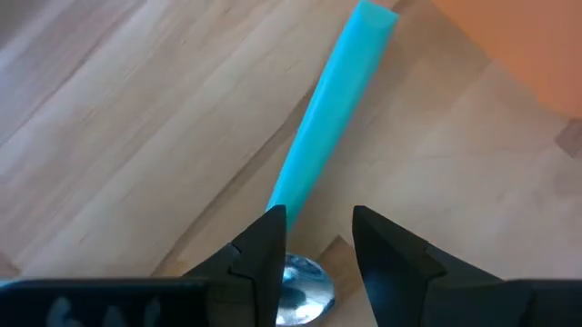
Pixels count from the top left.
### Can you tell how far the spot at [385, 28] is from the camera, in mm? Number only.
120

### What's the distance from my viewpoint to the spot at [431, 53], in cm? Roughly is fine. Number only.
13

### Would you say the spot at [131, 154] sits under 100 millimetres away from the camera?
nope

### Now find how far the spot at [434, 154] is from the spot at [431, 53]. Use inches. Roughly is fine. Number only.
2

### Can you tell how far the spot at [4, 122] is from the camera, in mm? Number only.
133

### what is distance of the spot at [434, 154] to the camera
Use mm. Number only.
132

